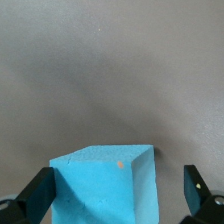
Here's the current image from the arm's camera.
Query: Euclidean distance, fingertips → the light blue block at (102,184)?
Result: About 3.0 centimetres.
